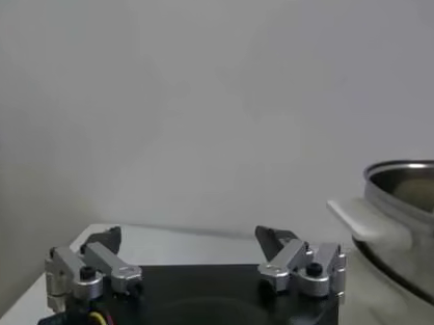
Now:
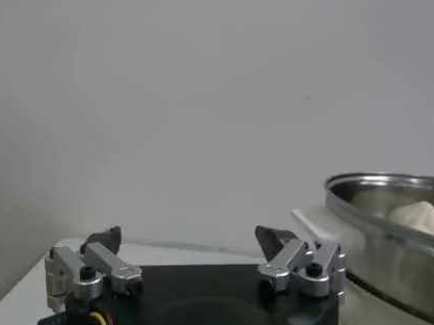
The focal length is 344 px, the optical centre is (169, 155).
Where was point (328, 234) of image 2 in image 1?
[368, 229]
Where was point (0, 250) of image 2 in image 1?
[32, 236]
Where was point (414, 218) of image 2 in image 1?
out of view
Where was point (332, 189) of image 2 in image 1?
[372, 179]
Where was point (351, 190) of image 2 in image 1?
[394, 179]
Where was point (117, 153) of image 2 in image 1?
[144, 140]
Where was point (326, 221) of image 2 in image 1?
[366, 215]
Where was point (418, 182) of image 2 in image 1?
out of view
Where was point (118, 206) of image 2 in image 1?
[146, 193]
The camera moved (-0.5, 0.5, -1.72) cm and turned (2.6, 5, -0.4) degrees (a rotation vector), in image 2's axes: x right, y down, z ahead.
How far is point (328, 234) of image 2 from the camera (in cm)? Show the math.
In image 1: (368, 229)
Lens distortion: small
With the camera's turn undone = (368, 229) rotated by (-2.6, -5, 0.4) degrees = (331, 243)
Disparity in y = 243 - 234 = 9 px, too small to triangulate
Estimated depth ≈ 33.2 cm
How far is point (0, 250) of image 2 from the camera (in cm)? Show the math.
In image 1: (32, 236)
Lens distortion: small
With the camera's turn undone = (32, 236) rotated by (-2.6, -5, 0.4) degrees = (-7, 255)
Disparity in x = -7 - 0 = -7 px, too small to triangulate
Estimated depth ≈ 77.6 cm
